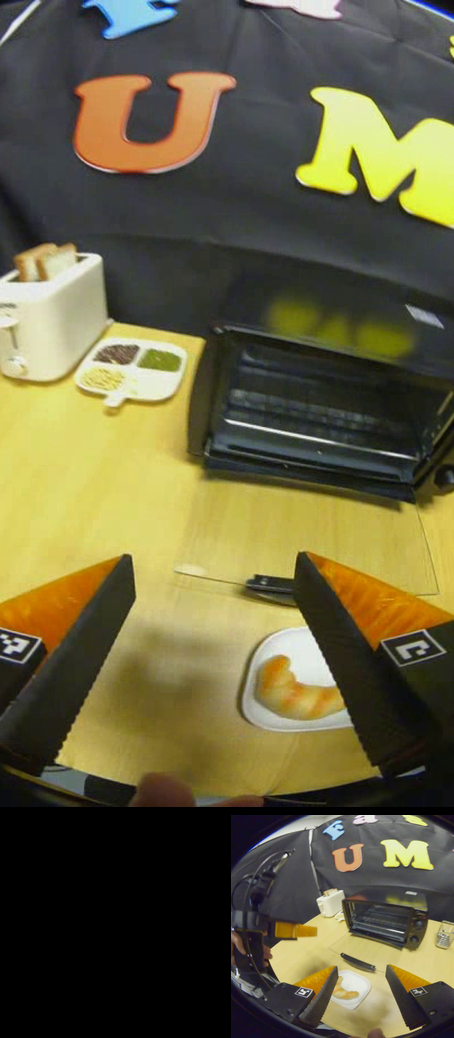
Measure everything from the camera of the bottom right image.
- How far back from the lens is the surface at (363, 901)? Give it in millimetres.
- 360 mm
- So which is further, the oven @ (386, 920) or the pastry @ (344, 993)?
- the oven
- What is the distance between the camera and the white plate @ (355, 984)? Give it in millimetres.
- 268 mm
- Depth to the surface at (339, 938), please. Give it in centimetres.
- 49.3 cm
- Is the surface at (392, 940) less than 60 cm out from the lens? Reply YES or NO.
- YES
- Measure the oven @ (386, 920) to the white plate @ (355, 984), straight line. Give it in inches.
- 13.6 in
